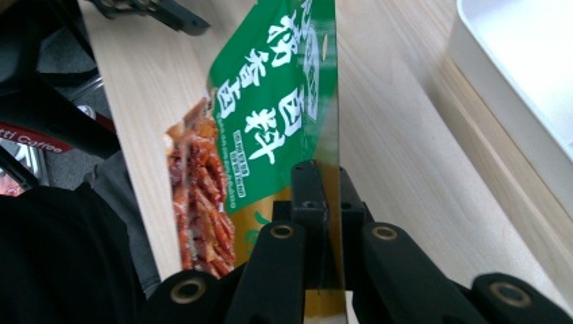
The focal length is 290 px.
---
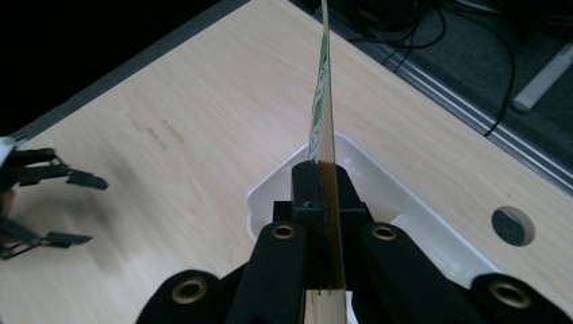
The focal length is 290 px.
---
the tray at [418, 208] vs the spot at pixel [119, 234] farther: the spot at pixel [119, 234]
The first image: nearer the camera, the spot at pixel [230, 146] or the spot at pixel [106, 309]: the spot at pixel [230, 146]
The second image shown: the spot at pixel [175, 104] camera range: 18.1 inches
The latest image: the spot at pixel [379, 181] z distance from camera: 12.4 inches
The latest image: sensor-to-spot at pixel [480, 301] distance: 2.2 inches
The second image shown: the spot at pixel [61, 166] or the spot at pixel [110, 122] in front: the spot at pixel [61, 166]
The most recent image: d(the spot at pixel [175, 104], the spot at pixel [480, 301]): 18.5 inches
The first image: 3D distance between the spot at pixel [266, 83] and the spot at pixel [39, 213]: 12.8 inches
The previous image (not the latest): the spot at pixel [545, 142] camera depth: 6.0 inches
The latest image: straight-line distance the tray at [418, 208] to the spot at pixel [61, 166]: 15.2 inches
